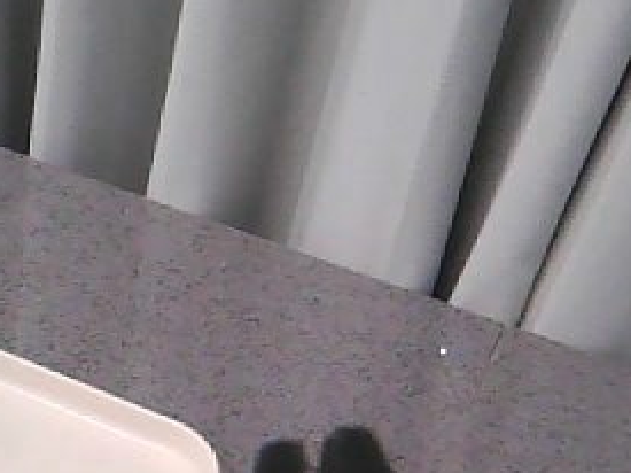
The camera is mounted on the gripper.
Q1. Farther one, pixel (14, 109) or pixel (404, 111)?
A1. pixel (14, 109)

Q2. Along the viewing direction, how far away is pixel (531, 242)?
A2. 24.5 inches

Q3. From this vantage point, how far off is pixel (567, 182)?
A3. 23.8 inches

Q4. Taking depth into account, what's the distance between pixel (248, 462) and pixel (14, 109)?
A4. 13.5 inches

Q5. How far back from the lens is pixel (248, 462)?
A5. 19.4 inches

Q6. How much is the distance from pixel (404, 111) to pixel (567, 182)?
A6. 3.7 inches

